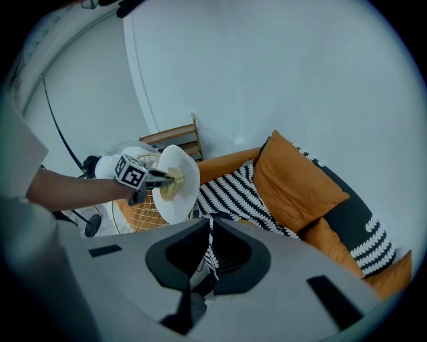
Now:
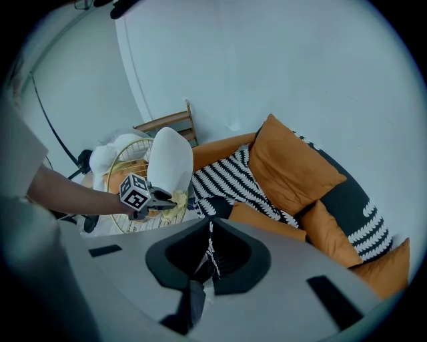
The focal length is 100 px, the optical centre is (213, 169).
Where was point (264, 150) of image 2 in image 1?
[269, 167]
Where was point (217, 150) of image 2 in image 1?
[222, 165]
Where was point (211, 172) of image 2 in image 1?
[215, 186]
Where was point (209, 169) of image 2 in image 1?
[214, 184]
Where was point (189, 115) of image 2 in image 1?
[194, 129]
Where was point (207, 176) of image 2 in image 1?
[211, 190]
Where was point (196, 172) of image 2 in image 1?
[201, 186]
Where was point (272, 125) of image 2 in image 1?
[277, 141]
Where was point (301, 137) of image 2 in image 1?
[306, 154]
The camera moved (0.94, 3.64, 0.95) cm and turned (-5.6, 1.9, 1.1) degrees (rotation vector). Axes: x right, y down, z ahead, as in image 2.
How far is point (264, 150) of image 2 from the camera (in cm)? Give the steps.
In image 1: (269, 167)
Lens distortion: small
Corrected for the turn = (269, 167) rotated by (5.6, -1.9, -1.1) degrees = (265, 156)
Shift in y = 156 - 150 = 6 px, too small to triangulate
Depth: about 54.1 cm
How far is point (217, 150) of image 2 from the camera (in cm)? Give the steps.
In image 1: (222, 165)
Lens distortion: small
Corrected for the turn = (222, 165) rotated by (5.6, -1.9, -1.1) degrees = (219, 155)
Shift in y = 155 - 150 = 5 px, too small to triangulate
Depth: about 66.7 cm
